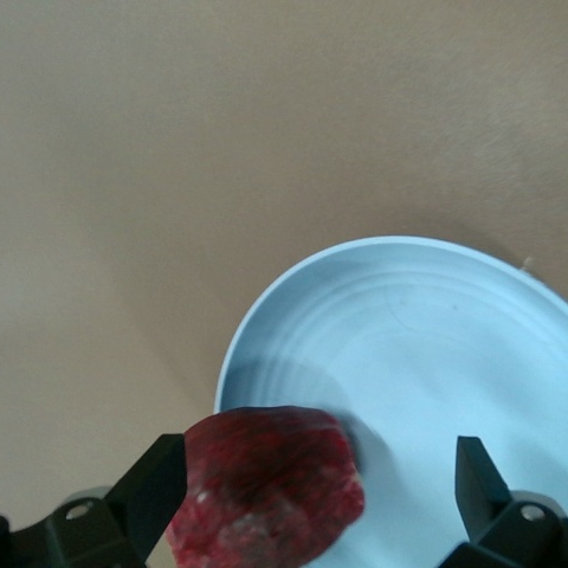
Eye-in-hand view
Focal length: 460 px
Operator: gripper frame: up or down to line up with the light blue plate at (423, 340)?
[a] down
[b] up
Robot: [b] up
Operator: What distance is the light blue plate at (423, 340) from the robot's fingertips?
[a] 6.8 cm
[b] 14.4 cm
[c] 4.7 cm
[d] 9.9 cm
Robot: [a] 6.8 cm
